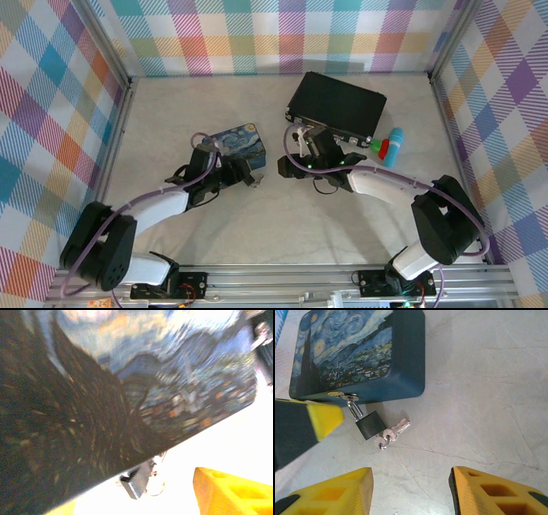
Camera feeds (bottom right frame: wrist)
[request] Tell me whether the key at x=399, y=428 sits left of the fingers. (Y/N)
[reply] Y
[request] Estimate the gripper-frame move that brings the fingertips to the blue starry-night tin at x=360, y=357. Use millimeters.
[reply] In the tool frame, the blue starry-night tin at x=360, y=357 is offset from the fingertips by 51 mm to the left, 49 mm up and 108 mm forward.
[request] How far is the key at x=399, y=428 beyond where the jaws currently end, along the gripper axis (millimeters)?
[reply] The axial distance from the jaws to the key at x=399, y=428 is 121 mm.
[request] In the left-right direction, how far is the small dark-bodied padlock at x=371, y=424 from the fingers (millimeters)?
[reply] Relative to the jaws, the side-to-side position of the small dark-bodied padlock at x=371, y=424 is 51 mm to the left.
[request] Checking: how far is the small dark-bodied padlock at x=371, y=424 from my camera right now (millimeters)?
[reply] The camera is separated from the small dark-bodied padlock at x=371, y=424 by 218 mm.
